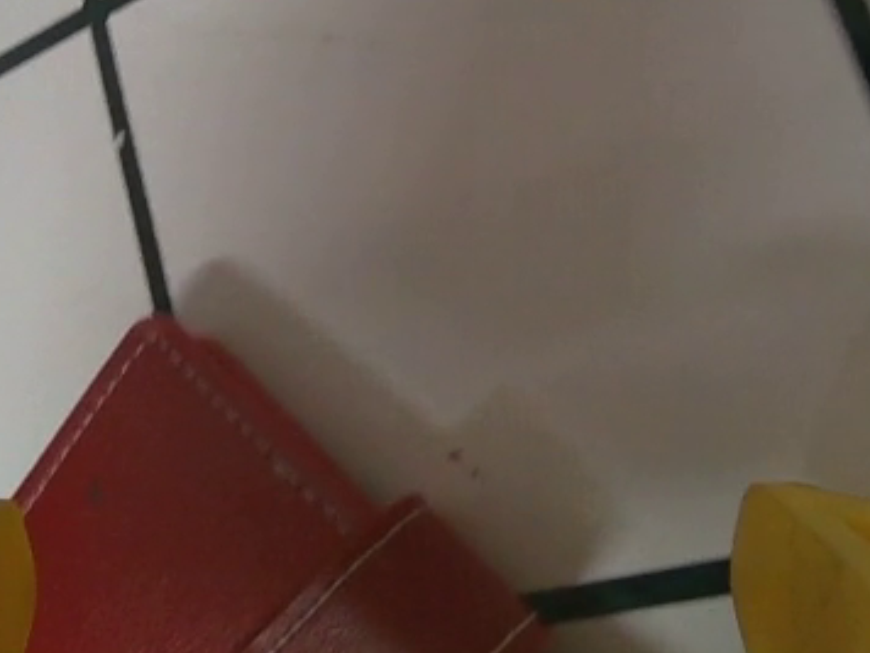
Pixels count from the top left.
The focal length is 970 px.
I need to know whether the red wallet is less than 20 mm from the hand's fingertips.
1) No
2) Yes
1

